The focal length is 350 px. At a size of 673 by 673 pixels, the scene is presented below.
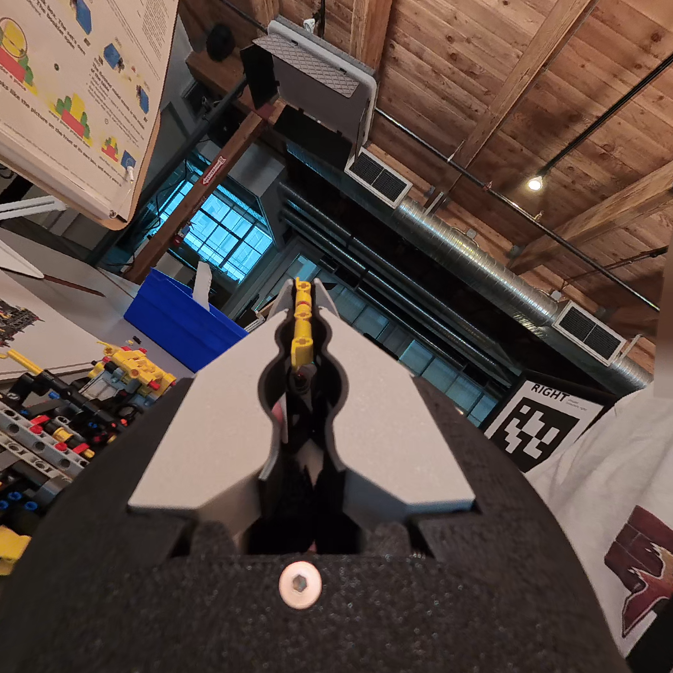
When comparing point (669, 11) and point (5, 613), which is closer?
point (5, 613)

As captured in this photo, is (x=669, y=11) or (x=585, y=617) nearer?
(x=585, y=617)

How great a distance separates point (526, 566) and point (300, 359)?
0.085 meters

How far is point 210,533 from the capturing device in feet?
0.186

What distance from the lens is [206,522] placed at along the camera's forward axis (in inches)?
2.31

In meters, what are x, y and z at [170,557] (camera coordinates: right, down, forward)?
(-0.027, 0.036, 0.054)

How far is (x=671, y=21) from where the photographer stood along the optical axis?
2075mm

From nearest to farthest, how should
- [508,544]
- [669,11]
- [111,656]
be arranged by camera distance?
[111,656] < [508,544] < [669,11]

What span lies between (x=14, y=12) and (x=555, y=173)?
12.729ft

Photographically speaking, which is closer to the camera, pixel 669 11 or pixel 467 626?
pixel 467 626

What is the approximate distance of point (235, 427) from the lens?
7.7 centimetres

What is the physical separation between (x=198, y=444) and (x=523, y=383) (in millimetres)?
961

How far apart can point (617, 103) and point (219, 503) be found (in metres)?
3.382

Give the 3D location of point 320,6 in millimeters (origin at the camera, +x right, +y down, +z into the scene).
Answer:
(-165, -2915, 3138)

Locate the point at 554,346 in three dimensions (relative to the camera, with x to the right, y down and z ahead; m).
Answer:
(2.409, 0.119, 4.124)

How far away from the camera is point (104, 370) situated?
262mm

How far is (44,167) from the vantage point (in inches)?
14.05

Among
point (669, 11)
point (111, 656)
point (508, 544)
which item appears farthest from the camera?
point (669, 11)

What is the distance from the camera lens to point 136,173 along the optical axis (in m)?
0.536

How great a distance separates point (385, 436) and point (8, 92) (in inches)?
19.08

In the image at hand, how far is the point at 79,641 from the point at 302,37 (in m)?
0.957

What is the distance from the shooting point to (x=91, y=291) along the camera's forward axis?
0.601 metres

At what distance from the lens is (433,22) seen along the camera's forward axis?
9.170ft
